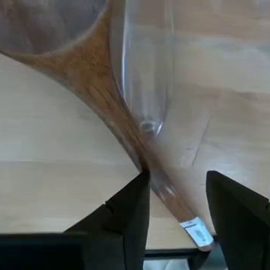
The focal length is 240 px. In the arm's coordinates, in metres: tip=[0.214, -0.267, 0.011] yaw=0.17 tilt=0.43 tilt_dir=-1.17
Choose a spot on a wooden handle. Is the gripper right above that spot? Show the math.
Wooden handle: pixel (111, 112)
Spot straight below the gripper: (170, 152)
Error right in the picture ≈ -0.026 m
Error up in the picture ≈ 0.027 m
Picture right, in the arm's axes = (cos(yaw), sin(yaw)) = (cos(0.17), sin(0.17)) = (0.986, 0.169)
Picture up, in the arm's axes = (-sin(yaw), cos(yaw)) = (-0.169, 0.986)
Move = error right × picture right + error up × picture up = -0.026 × (0.986, 0.169) + 0.027 × (-0.169, 0.986) = (-0.030, 0.022) m
Target = tip + move = (0.214, -0.267) + (-0.030, 0.022) = (0.184, -0.245) m
Length of the move = √((-0.030)² + 0.022²) = 0.037 m
Lined up (within 0.02 m)? 0.037 ≥ 0.02, so no
